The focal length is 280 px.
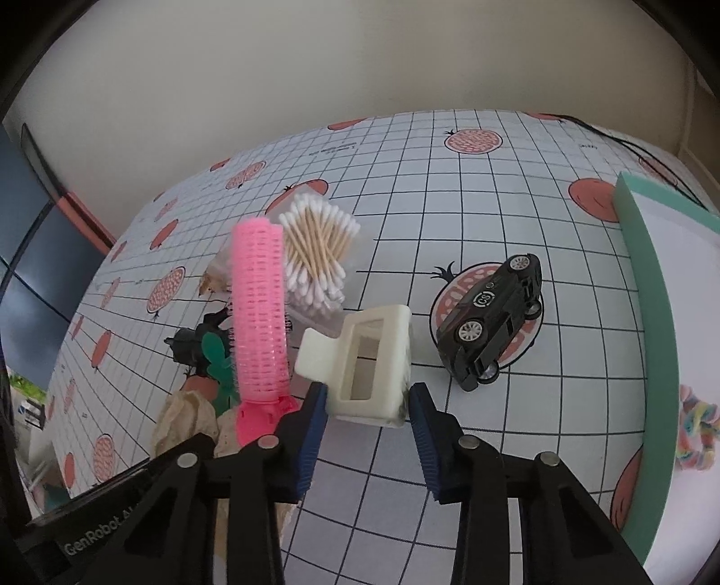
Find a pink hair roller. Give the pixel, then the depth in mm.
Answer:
(261,311), 116 mm

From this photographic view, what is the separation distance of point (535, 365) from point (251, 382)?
0.444 feet

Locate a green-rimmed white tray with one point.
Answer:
(648, 279)

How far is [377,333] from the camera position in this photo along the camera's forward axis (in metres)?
0.12

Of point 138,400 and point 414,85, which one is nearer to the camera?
point 138,400

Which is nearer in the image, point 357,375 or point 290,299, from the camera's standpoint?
point 357,375

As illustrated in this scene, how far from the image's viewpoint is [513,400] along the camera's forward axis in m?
0.11

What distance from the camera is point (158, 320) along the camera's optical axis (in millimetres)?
235

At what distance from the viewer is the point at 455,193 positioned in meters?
0.20

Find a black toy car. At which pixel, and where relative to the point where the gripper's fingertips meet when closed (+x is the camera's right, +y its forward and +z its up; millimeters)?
(495, 324), offset (54, -23, 34)

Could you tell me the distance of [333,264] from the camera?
0.513 ft

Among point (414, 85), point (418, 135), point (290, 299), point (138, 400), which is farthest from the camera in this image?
point (414, 85)

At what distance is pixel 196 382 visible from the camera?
174 millimetres

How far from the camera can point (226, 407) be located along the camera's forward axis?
5.53 inches

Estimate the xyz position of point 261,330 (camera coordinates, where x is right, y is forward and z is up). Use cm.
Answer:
(-4.5, 11.6, -0.6)

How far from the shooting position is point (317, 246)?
15.8 cm

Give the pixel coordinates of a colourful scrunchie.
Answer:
[695, 432]

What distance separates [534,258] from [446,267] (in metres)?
0.06

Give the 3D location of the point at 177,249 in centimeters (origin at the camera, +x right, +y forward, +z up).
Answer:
(-25.4, 30.5, 9.3)

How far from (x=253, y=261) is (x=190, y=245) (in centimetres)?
25.5
